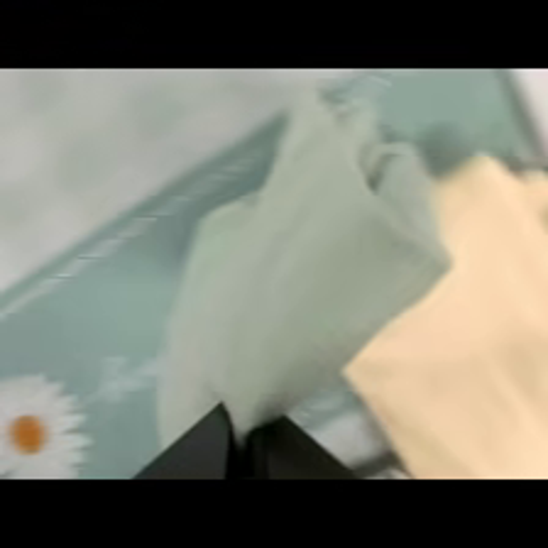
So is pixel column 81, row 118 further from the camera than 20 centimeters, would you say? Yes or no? yes
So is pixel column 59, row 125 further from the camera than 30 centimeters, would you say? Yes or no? yes
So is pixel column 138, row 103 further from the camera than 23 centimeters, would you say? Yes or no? yes
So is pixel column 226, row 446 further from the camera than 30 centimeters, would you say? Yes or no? no
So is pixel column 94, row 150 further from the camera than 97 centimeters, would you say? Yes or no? no
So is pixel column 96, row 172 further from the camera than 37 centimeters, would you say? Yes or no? yes
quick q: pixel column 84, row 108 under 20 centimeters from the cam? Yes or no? no
